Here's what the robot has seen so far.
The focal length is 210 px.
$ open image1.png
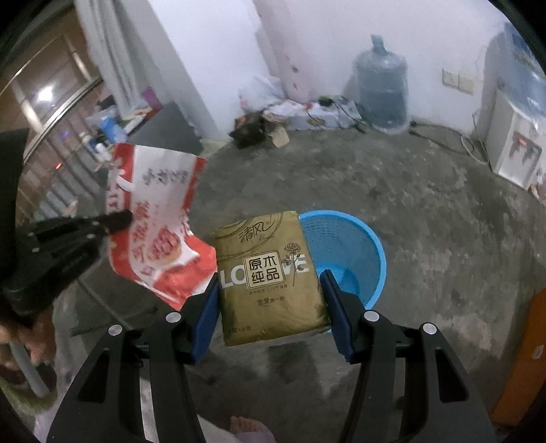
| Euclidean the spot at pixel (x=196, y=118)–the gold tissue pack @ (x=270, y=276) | 1328 millimetres |
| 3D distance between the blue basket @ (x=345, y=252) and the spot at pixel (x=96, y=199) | 2402 millimetres |
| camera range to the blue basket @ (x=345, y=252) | 508 millimetres |
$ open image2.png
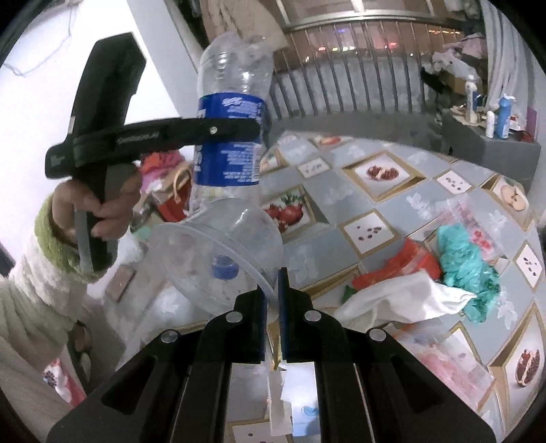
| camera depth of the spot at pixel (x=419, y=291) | 124 millimetres |
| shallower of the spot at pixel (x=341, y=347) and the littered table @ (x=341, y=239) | The spot at pixel (x=341, y=347) |
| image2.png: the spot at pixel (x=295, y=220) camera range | 333 millimetres |
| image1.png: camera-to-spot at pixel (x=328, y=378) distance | 417 millimetres |
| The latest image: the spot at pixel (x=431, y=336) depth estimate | 147 millimetres |
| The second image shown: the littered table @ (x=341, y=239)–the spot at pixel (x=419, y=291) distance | 159 millimetres |
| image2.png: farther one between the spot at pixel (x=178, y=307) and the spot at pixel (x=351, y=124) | The spot at pixel (x=351, y=124) |
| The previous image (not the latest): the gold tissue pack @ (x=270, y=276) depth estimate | 102 millimetres |
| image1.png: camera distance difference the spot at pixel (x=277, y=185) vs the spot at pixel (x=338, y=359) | 408 millimetres |
